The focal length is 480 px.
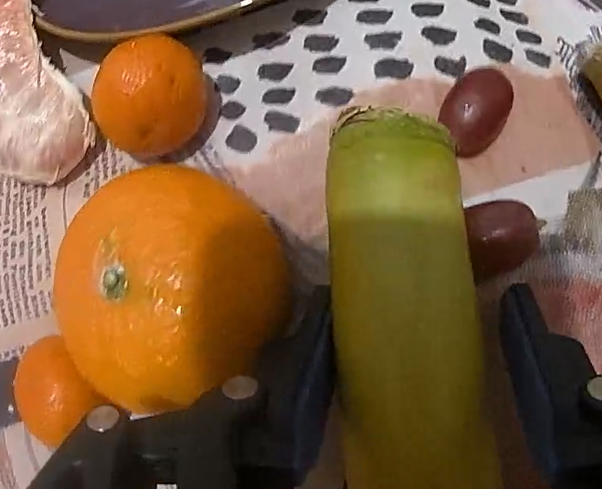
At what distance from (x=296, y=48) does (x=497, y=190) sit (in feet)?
0.26

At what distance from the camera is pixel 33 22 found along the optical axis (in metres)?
0.15

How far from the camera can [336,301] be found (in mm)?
106

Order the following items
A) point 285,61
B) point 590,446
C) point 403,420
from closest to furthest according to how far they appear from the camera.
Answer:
point 590,446
point 403,420
point 285,61

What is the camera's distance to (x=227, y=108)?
15.0cm

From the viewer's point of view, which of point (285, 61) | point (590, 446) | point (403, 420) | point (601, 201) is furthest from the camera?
point (285, 61)

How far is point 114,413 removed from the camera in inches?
3.22

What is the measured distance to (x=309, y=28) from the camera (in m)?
0.15

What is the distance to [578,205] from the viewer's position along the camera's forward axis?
12.7 cm

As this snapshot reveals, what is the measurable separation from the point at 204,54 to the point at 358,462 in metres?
0.14

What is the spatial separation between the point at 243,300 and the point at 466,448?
57 millimetres

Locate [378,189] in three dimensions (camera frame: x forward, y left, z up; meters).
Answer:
(0.101, -0.017, 0.012)

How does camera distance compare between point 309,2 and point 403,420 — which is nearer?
point 403,420

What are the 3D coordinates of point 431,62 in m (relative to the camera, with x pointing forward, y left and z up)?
(0.140, -0.040, 0.058)

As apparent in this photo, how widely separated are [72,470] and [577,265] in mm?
137

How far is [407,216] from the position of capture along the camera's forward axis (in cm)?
9.9

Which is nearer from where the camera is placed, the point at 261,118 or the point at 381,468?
the point at 381,468

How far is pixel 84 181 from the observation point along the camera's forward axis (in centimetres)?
15.5

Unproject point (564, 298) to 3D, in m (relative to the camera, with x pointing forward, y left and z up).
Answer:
(0.122, -0.074, -0.018)

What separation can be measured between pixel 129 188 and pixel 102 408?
5.0cm

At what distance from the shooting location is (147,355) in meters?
0.10

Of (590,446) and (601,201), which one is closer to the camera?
(590,446)

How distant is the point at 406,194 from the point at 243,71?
8.2cm
